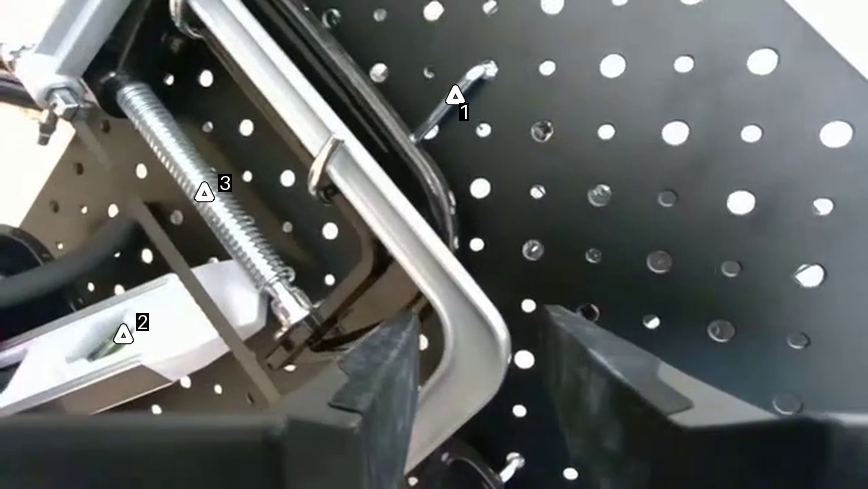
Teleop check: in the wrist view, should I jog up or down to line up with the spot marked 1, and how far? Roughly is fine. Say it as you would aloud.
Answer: Two inches up
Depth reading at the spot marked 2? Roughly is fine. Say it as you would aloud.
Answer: Six inches
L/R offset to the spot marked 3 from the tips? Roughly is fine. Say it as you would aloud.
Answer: Three inches to the left
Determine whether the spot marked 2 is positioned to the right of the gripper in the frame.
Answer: Nope
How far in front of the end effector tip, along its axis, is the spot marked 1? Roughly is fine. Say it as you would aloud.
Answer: Two inches
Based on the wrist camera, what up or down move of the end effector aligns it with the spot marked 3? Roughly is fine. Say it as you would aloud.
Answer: One inch up
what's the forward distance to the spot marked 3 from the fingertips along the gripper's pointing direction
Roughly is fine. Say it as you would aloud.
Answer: Two inches
